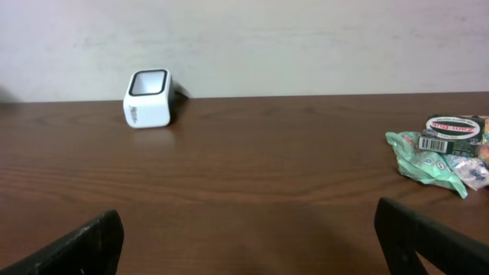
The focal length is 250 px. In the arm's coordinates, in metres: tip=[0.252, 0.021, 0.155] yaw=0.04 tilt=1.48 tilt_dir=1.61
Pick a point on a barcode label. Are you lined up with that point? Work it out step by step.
Barcode label: at (433, 144)
Spot straight below the gripper: below the picture
Gap right in the picture ~ 0.252 m
Gap up in the picture ~ 0.219 m
Picture right, in the arm's axes = (cos(yaw), sin(yaw)) = (cos(0.04), sin(0.04)) = (0.999, 0.040)
Picture up, in the arm's axes = (-sin(yaw), cos(yaw)) = (-0.040, 0.999)
Move = gap right * picture right + gap up * picture up = 0.252 * (0.999, 0.040) + 0.219 * (-0.040, 0.999) = (0.243, 0.229) m
Target = tip + move = (0.252, 0.021) + (0.243, 0.229) = (0.495, 0.250) m
Length of the move = sqrt(0.243**2 + 0.229**2) = 0.334 m
Lined up (within 0.02 m)? 0.334 >= 0.02, so no
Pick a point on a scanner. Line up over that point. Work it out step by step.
Scanner: at (149, 98)
Spot straight below the gripper: below the picture
Gap right in the picture ~ -0.178 m
Gap up in the picture ~ 0.369 m
Picture right, in the arm's axes = (cos(yaw), sin(yaw)) = (cos(0.04), sin(0.04)) = (0.999, 0.040)
Picture up, in the arm's axes = (-sin(yaw), cos(yaw)) = (-0.040, 0.999)
Move = gap right * picture right + gap up * picture up = -0.178 * (0.999, 0.040) + 0.369 * (-0.040, 0.999) = (-0.193, 0.362) m
Target = tip + move = (0.252, 0.021) + (-0.193, 0.362) = (0.059, 0.383) m
Length of the move = sqrt((-0.193)**2 + 0.362**2) = 0.410 m
Lined up before moving (within 0.02 m)? 0.410 >= 0.02, so no
